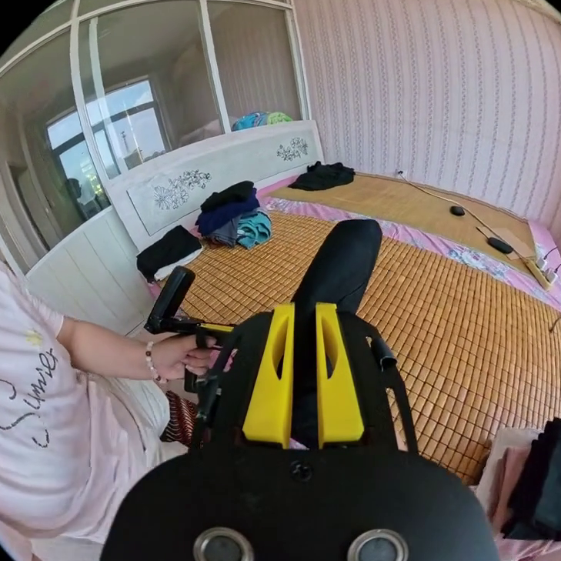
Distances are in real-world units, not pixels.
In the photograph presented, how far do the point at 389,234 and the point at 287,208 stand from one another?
0.730 meters

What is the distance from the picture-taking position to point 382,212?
3.886 ft

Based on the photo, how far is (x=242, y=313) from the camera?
0.772 meters

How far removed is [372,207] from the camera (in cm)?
125.8

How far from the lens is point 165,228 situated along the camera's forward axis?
1400 millimetres

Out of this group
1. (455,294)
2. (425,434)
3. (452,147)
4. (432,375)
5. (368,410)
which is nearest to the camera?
(368,410)

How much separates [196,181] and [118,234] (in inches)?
26.55

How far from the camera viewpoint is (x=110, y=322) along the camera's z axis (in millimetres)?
1477

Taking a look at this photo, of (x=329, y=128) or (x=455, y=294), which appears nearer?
(x=455, y=294)

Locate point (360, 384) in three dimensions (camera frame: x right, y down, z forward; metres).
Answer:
(0.028, 0.036, 0.067)

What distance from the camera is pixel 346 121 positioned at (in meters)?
1.728

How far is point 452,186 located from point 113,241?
2.677 metres

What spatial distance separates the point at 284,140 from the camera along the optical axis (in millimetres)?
1760

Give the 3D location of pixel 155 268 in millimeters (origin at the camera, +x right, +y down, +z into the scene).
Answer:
(-636, -73, 1008)

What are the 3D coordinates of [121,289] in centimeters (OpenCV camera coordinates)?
(-126.4, 4.2, 148.0)

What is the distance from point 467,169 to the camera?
120.1 centimetres

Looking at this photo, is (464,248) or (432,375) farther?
(464,248)

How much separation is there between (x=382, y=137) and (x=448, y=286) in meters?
1.635

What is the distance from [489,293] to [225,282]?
1096mm

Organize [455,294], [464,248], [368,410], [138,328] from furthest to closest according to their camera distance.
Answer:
[138,328]
[464,248]
[455,294]
[368,410]

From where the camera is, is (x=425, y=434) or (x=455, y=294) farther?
(x=455, y=294)

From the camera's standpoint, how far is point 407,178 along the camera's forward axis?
1640 mm

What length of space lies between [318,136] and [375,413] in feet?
8.184
